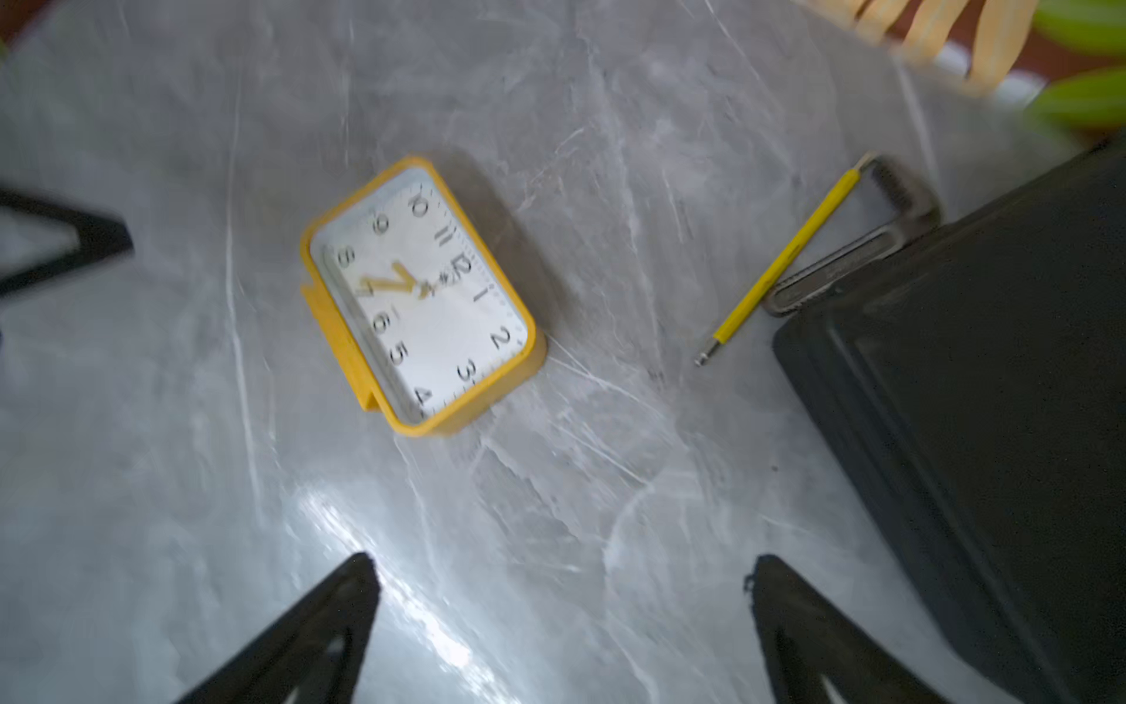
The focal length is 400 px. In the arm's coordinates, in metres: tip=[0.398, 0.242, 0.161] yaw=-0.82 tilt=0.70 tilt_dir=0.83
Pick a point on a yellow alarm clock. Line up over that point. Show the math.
Yellow alarm clock: at (428, 326)
Spot straight below the gripper: (578, 500)
Error right in the picture ≈ -0.090 m
Error up in the picture ≈ 0.096 m
Picture right, in the arm's axes = (cos(yaw), sin(yaw)) = (cos(-0.82), sin(-0.82)) = (0.682, -0.731)
Picture up, in the arm's axes = (-sin(yaw), cos(yaw)) = (0.731, 0.682)
Move = error right × picture right + error up × picture up = -0.090 × (0.682, -0.731) + 0.096 × (0.731, 0.682) = (0.009, 0.131) m
Target = tip + move = (0.398, 0.242) + (0.009, 0.131) = (0.407, 0.373) m
Distance to move = √(0.009² + 0.131²) = 0.131 m
Lined up already (within 0.02 m)? 0.131 ≥ 0.02, so no
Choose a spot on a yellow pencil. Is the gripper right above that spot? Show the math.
Yellow pencil: at (850, 179)
Spot straight below the gripper: (578, 500)
Error right in the picture ≈ 0.179 m
Error up in the picture ≈ 0.189 m
Picture right, in the arm's axes = (cos(yaw), sin(yaw)) = (cos(-0.82), sin(-0.82)) = (0.682, -0.731)
Picture up, in the arm's axes = (-sin(yaw), cos(yaw)) = (0.731, 0.682)
Move = error right × picture right + error up × picture up = 0.179 × (0.682, -0.731) + 0.189 × (0.731, 0.682) = (0.260, -0.002) m
Target = tip + move = (0.398, 0.242) + (0.260, -0.002) = (0.658, 0.240) m
Distance to move = √(0.260² + (-0.002)²) = 0.260 m
Lined up (within 0.02 m)? 0.260 ≥ 0.02, so no
